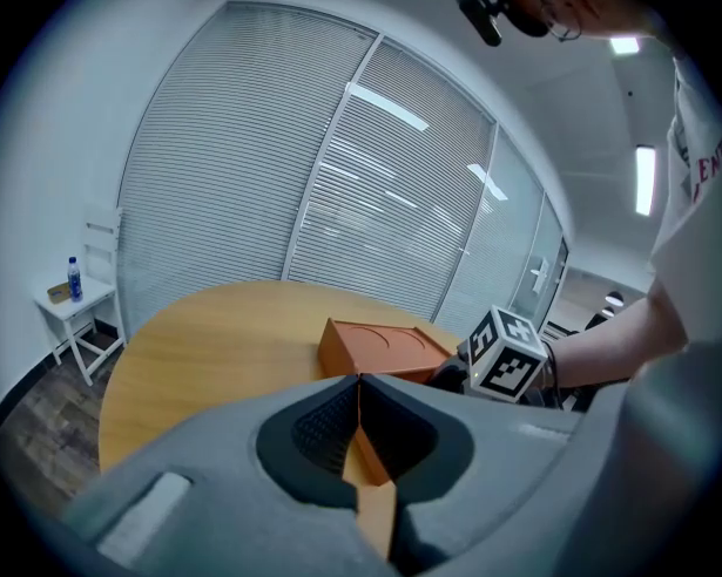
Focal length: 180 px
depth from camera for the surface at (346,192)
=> 84.8 centimetres.
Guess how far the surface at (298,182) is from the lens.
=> 76.6 centimetres.
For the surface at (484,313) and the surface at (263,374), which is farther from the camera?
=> The surface at (484,313).
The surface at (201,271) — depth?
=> 73.5 centimetres.
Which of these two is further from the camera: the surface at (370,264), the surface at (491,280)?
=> The surface at (491,280).
